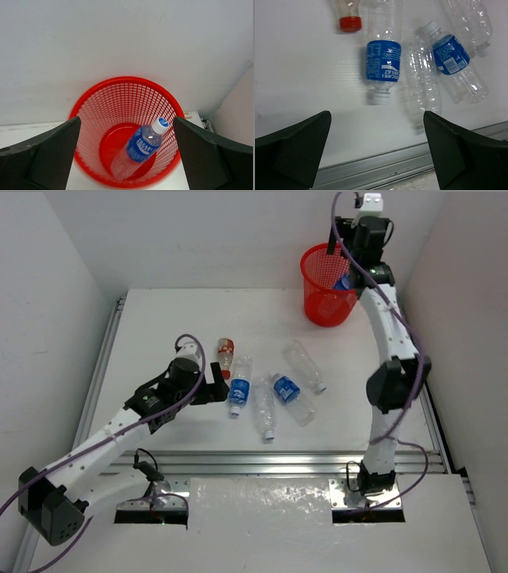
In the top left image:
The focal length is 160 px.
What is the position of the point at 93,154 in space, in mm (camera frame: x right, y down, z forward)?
(-89, 150, 401)

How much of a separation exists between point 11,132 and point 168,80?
53.8 cm

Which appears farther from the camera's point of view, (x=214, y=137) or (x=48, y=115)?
(x=48, y=115)

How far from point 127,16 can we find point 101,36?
6.2cm

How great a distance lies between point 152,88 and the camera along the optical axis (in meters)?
0.39

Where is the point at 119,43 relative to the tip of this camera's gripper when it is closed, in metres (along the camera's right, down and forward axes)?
(-0.016, -0.129, 0.166)

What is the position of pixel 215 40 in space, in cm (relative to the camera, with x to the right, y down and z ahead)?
(18.8, -11.9, 33.0)

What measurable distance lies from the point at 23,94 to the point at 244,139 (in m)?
0.63

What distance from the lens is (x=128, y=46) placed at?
0.32 m

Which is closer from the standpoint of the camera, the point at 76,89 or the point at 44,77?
the point at 44,77

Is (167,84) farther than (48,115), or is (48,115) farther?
(48,115)

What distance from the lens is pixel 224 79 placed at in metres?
0.44

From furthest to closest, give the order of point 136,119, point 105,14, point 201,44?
point 136,119 > point 201,44 > point 105,14

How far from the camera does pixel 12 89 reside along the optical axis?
0.39 m

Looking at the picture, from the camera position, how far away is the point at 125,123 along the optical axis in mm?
519

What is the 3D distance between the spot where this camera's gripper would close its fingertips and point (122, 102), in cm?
29.6

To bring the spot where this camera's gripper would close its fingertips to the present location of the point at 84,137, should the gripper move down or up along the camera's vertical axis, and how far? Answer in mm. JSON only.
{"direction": "down", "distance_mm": 71}

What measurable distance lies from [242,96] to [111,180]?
41.9cm

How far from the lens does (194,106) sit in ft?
1.80

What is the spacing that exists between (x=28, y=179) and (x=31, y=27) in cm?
28.3

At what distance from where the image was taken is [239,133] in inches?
18.32

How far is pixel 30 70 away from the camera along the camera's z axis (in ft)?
1.13

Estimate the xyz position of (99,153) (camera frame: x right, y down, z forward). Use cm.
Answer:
(-8.5, 17.1, 45.9)

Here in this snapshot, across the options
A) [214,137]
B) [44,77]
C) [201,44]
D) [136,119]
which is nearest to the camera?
[214,137]

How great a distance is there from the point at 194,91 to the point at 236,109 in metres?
0.14

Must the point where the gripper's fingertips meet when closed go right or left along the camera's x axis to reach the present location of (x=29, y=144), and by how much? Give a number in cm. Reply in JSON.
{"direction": "left", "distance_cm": 5.2}

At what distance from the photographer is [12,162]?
63 millimetres
